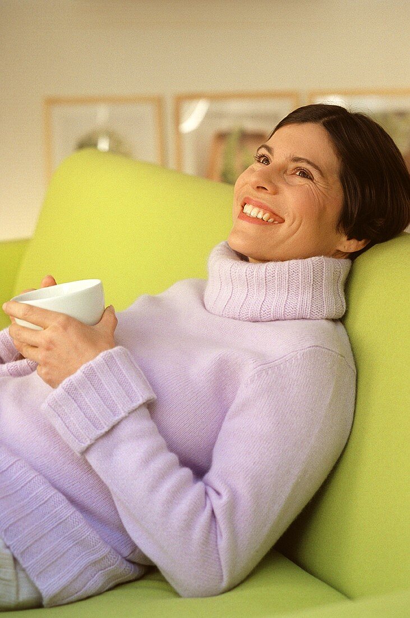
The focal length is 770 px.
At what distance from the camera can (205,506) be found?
3.43 feet

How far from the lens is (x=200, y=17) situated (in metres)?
3.89

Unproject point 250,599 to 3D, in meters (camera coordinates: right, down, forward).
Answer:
(0.06, 0.39, 1.03)

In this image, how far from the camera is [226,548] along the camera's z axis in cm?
103

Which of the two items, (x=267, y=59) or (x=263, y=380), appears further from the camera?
(x=267, y=59)

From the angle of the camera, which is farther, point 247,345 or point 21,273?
point 21,273

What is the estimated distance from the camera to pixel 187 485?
1056 millimetres

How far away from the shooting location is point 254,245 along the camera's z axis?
1.35m

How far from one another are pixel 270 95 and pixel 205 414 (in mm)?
3083

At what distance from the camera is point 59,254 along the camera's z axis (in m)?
2.29

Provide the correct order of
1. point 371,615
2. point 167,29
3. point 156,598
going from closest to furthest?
point 371,615
point 156,598
point 167,29

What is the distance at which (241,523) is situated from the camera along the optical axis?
3.41 feet

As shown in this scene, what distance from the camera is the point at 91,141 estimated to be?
407 centimetres

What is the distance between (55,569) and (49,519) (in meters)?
0.07

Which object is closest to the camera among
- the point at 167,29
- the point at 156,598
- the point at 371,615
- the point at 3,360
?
the point at 371,615

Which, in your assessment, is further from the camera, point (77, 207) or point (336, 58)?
point (336, 58)

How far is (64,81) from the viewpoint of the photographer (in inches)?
156

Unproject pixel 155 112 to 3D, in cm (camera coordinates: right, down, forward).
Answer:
(-26, -103, 402)

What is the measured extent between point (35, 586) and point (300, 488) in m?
0.40

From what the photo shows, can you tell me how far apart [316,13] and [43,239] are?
2.20 meters

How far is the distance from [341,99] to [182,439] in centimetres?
315

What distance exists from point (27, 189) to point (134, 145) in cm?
62

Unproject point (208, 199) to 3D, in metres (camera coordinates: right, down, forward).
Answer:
(0.01, -0.27, 1.87)
